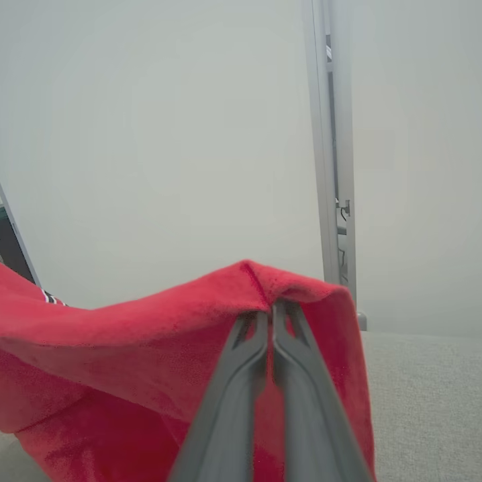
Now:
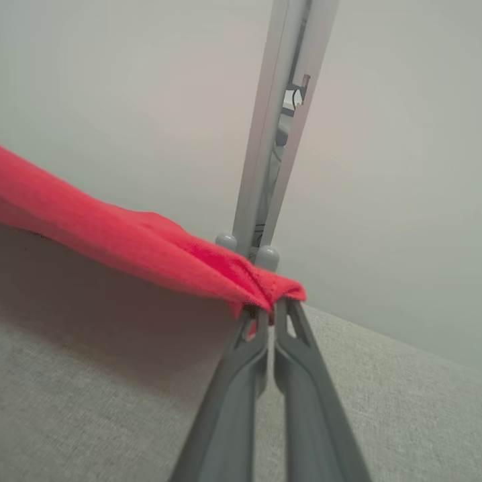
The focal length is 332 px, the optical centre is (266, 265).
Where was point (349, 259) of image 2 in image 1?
[406, 297]
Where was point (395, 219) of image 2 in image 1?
[426, 260]
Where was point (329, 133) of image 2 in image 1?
[361, 223]
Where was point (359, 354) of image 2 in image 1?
[426, 338]
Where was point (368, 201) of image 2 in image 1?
[403, 254]
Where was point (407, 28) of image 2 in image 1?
[386, 155]
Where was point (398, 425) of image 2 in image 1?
[456, 360]
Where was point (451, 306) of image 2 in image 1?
out of view
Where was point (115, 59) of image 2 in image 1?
[219, 223]
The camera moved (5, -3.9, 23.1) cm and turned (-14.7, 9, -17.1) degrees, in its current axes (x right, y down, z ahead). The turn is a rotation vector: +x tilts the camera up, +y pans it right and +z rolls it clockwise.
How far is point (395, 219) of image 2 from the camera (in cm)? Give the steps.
Same point in image 1: (426, 260)
Lens distortion: small
With the camera's turn undone = (426, 260) rotated by (14.7, -9, 17.1) degrees = (376, 215)
Shift in x = 376 - 395 = -19 px
Pixels from centre = 376 - 266 = 110 px
Depth = (focal length * move right - pixels from centre * move ahead) / shift = (332 * 5 - 110 * 23.1) / (-19) = (1660 - 2541) / (-19) = -881 / (-19) = 46.4 cm
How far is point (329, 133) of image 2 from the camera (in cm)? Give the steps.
Same point in image 1: (361, 223)
Lens distortion: small
With the camera's turn undone = (361, 223) rotated by (14.7, -9, 17.1) degrees = (332, 160)
Shift in y = 160 - 133 = 27 px
Pixels from centre = 160 - 265 = -105 px
Depth = (focal length * move down - pixels from centre * move ahead) / shift = (332 * (-3.9) - (-105) * 23.1) / 27 = (-1294.8 - (-2425.5)) / 27 = 1130.7 / 27 = 41.9 cm
